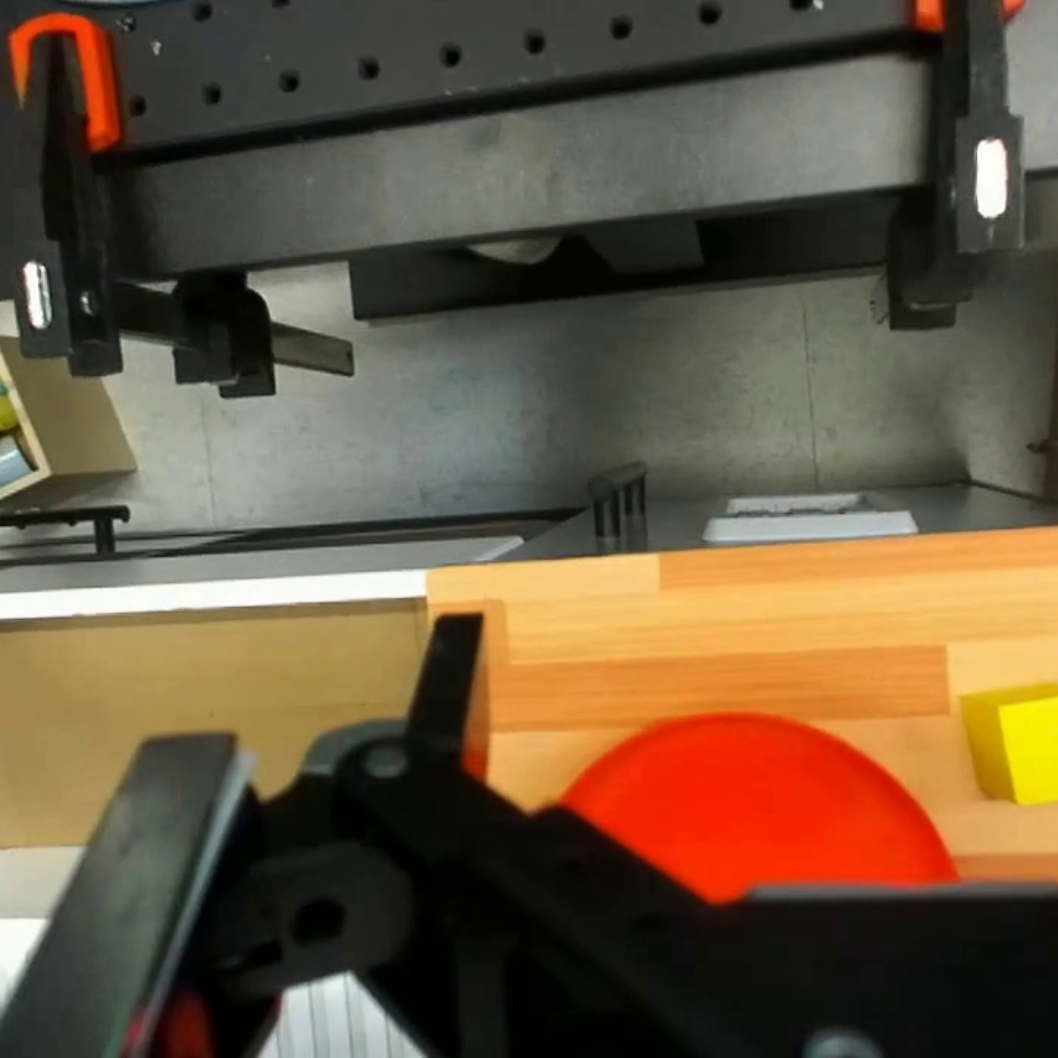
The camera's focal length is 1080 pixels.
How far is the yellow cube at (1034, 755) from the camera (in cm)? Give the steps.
Actual size ≈ 4.6 cm
Opposite edges: (1026, 686), (1041, 803)
Size in the image = √((1041 - 1026)² + (803 - 686)²) = 118 px
Depth = focal length × actual size / size in the image = 1080 × 4.6 / 118 = 42.1 cm
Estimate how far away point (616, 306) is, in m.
1.09
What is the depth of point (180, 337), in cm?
39.3
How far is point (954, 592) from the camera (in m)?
0.45
